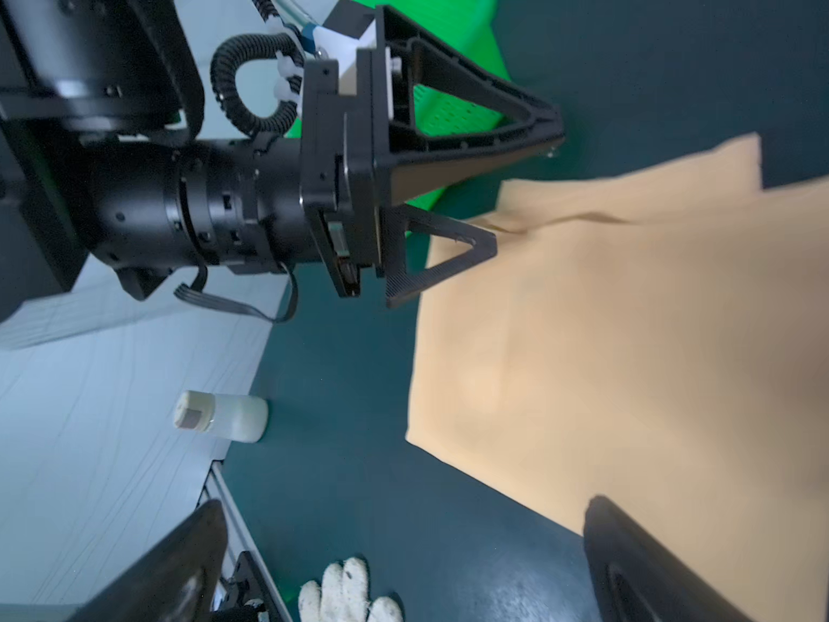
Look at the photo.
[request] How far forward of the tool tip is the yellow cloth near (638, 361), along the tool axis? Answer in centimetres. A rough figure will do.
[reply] 12
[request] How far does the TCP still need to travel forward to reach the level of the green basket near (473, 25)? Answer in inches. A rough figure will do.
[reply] 11
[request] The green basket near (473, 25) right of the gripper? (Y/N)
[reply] Y
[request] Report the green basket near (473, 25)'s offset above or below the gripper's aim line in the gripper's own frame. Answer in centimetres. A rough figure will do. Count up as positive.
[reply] +15
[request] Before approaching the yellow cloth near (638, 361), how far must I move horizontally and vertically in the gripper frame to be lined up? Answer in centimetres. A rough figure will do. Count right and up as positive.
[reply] +14, -3
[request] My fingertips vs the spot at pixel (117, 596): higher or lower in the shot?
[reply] higher
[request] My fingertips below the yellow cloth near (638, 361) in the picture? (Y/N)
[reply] Y
